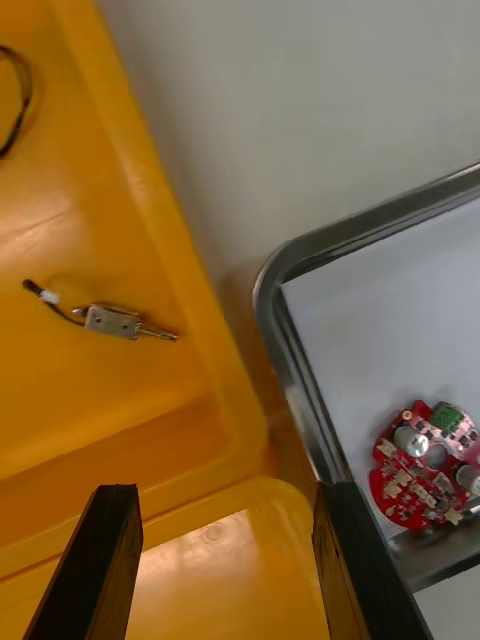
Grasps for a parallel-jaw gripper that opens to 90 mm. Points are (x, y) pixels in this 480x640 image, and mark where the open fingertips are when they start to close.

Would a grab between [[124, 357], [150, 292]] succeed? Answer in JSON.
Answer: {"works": false, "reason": "blocked"}

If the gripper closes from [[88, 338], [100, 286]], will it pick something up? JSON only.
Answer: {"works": true}

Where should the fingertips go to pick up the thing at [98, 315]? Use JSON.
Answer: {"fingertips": [[97, 287], [131, 350]]}

